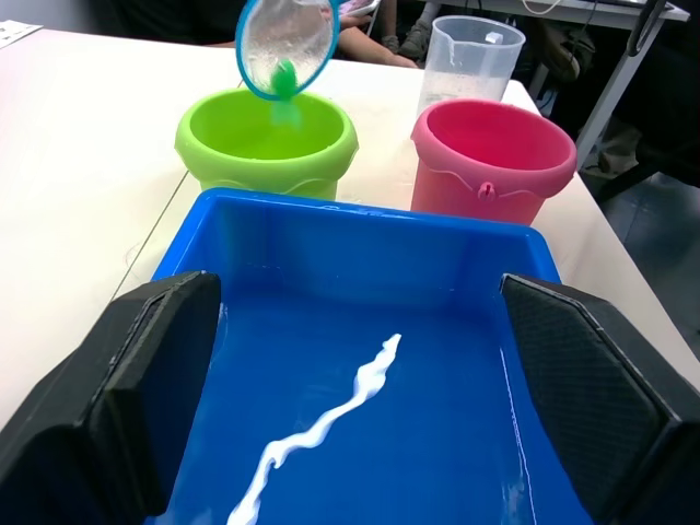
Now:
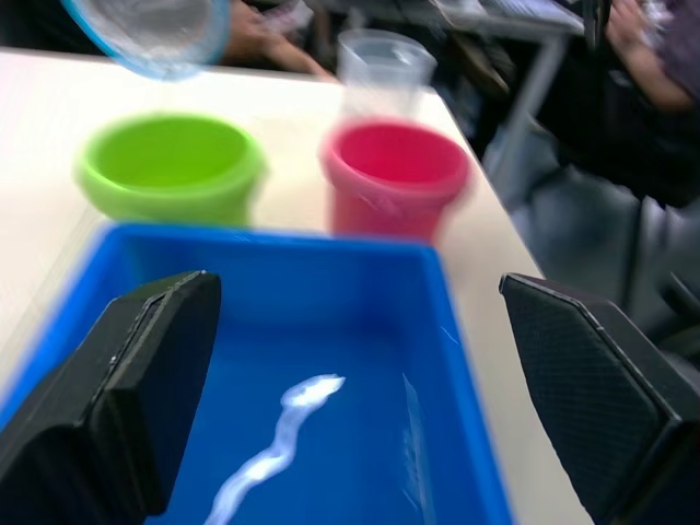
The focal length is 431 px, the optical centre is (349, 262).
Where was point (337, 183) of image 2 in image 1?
[430, 160]
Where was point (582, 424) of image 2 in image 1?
on the gripper
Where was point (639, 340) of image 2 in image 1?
on the gripper
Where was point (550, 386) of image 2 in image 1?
on the gripper
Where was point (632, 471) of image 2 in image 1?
on the gripper
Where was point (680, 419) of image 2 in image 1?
on the gripper
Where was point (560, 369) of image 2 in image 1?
on the gripper
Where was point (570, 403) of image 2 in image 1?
on the gripper
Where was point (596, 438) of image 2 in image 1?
on the gripper
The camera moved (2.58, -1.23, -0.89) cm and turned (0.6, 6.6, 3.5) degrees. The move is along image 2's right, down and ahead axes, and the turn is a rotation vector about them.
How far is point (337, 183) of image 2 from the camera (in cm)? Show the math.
Same point in image 1: (430, 160)
Lens distortion: small
Corrected for the turn = (430, 160) rotated by (-0.6, -6.6, -3.5) degrees = (373, 163)
Disparity in x = 373 − 337 = 36 px
Pixels from centre = 373 − 349 = 24 px
Depth = (focal length × move right − pixels from centre × move ahead) / disparity = (431 × 2.58 − 24 × (-0.89)) / 36 = (1111.98 − (-21.36)) / 36 = 1133.34 / 36 = 31.5 cm
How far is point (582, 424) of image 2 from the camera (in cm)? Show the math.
Same point in image 1: it moves with the camera, so can't triangulate
Estimated depth ≈ 6.9 cm
